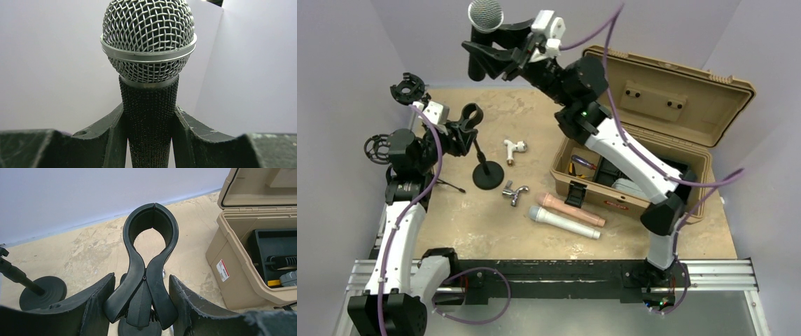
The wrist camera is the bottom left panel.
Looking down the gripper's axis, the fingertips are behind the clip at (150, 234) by 0.351 metres.
